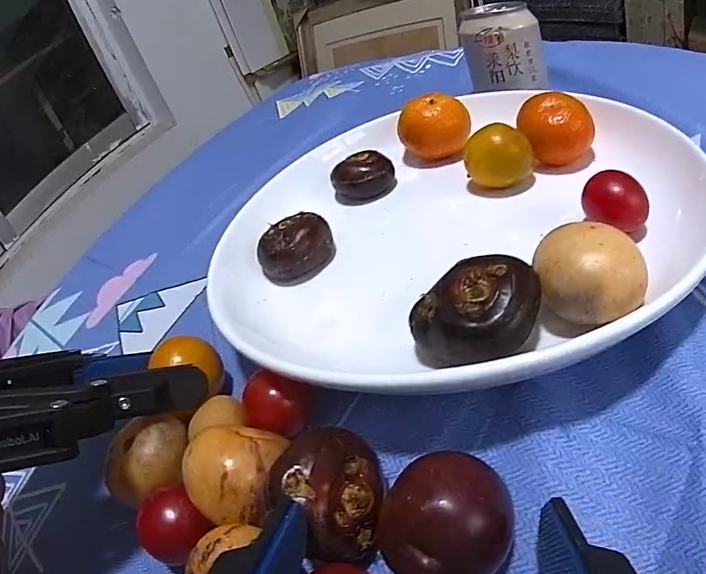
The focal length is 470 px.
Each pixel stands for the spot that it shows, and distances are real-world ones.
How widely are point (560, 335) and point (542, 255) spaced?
0.030 m

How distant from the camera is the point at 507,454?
14.5cm

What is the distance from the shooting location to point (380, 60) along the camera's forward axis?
63.6 centimetres

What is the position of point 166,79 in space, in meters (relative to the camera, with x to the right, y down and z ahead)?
(-0.594, -0.674, 1.308)

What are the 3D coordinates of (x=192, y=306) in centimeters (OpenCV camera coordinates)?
(-10.7, 1.0, 30.2)

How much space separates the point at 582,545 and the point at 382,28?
1.502 m

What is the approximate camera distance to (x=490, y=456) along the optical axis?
0.147 metres

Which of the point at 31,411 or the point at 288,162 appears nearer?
the point at 31,411

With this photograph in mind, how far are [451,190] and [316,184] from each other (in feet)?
0.308

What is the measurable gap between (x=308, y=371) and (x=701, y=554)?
0.451 ft

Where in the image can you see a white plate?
[688,247]

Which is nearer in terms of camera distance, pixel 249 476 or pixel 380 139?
pixel 249 476

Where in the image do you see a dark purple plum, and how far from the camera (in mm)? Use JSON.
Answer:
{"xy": [445, 519], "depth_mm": 105}

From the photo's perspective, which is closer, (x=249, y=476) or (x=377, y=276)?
(x=249, y=476)

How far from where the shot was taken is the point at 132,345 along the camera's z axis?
30.1 cm

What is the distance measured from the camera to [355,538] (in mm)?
123

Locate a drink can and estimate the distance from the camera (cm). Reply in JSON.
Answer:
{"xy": [501, 47], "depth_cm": 32.6}

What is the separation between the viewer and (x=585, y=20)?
3.420 ft

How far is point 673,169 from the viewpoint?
7.70 inches

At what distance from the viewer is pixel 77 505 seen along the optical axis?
21.0 centimetres
